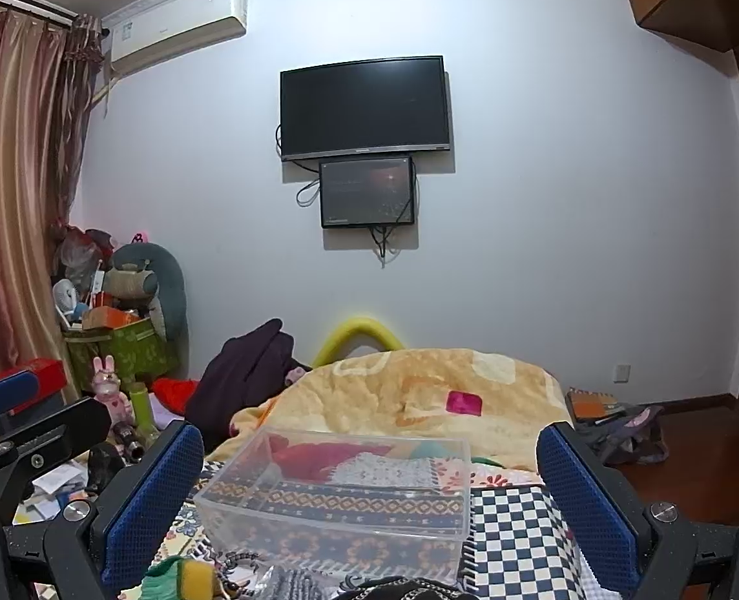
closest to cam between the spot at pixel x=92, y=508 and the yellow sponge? the spot at pixel x=92, y=508
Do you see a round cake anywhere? no
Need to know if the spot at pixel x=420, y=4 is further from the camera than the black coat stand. can't see any black coat stand
